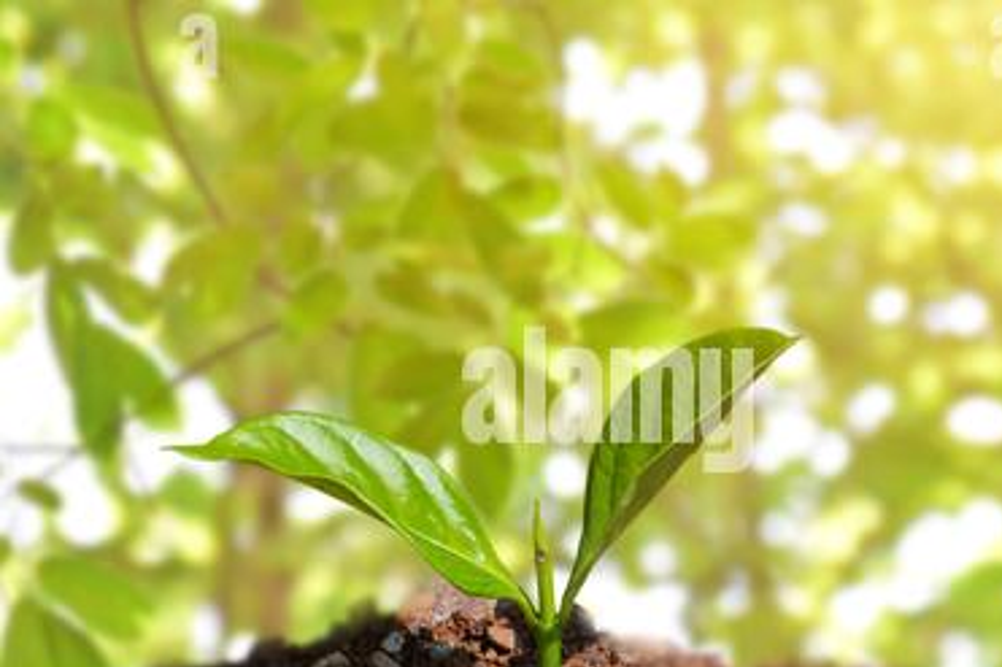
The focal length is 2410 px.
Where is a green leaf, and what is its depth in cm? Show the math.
Location: (376, 490)
Edges: (244, 422), (525, 595)
Size in the image = √((525 - 244)² + (595 - 422)²) = 330 px
Real size ≈ 4.6 cm
Distance from the camera = focal length × real size / size in the image = 2410 × 4.6 / 330 = 33.6 cm
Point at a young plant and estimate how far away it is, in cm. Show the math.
Location: (452, 511)
Edges: (182, 452), (792, 338)
Size in the image = √((792 - 182)² + (452 - 338)²) = 621 px
Real size ≈ 8.7 cm
Distance from the camera = focal length × real size / size in the image = 2410 × 8.7 / 621 = 33.8 cm
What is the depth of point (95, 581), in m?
0.519
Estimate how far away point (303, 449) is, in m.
0.332
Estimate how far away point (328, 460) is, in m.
0.334
